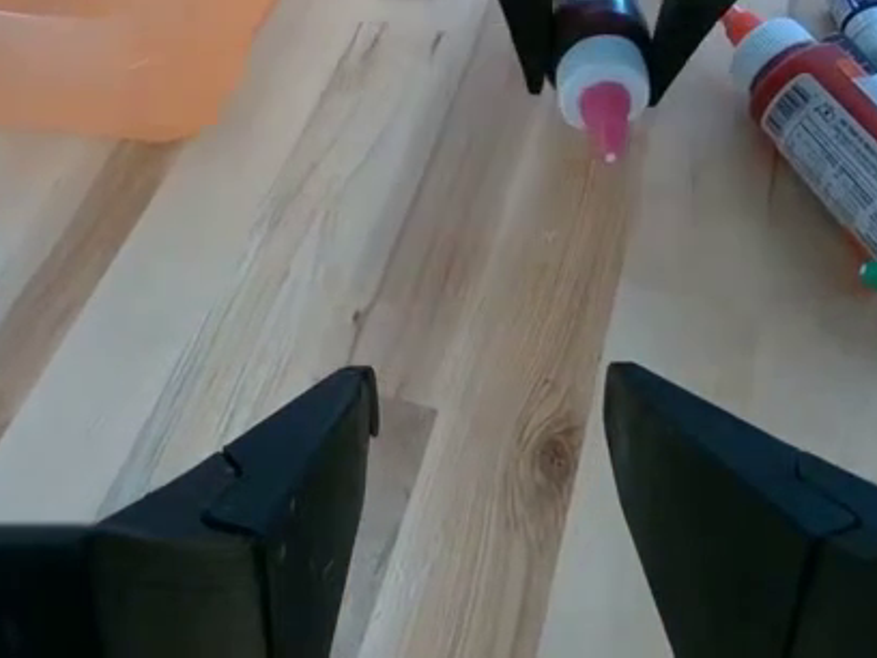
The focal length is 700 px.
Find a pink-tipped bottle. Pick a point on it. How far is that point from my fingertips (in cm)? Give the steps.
Where the fingertips would meet: at (492, 399), depth ≈ 11.0 cm
Pink-tipped bottle: at (598, 20), depth ≈ 20.8 cm
Forward = object depth − fingertip depth = 20.8 − 11.0 = 9.8 cm
Right of the fingertips ≈ 4.1 cm
Down from the fingertips ≈ -9.6 cm
Straight-line distance = √(forward² + right² + down²) = √(9.8² + 4.1² + (-9.6)²) = 14.3 cm
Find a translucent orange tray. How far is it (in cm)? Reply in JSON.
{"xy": [91, 35], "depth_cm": 22.7}
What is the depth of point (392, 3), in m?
0.312
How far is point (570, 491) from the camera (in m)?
0.195
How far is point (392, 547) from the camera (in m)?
0.192
